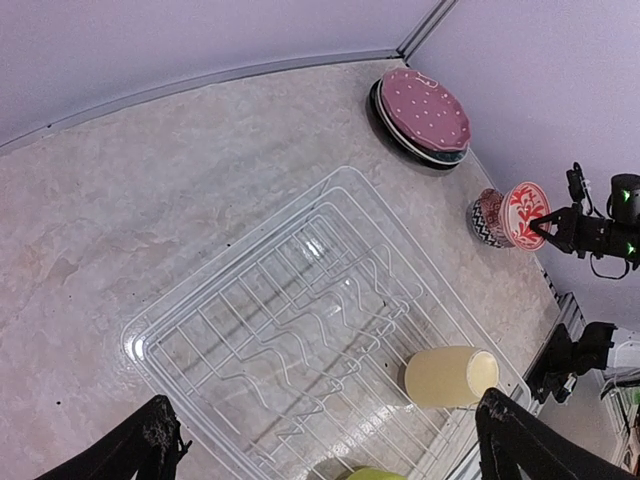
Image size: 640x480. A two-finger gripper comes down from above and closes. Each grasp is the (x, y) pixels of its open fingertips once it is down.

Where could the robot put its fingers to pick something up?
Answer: [[458, 338], [461, 413]]

